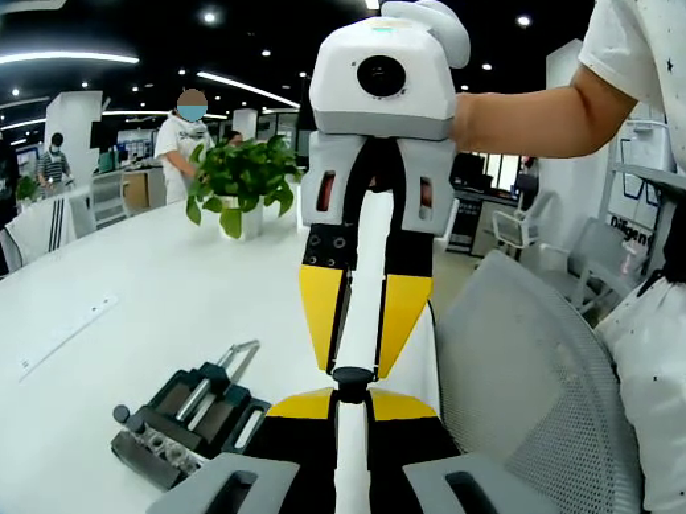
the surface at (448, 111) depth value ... 12 cm.
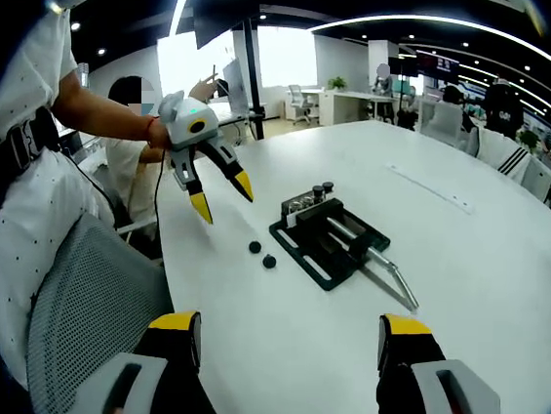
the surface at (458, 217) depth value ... 32 cm.
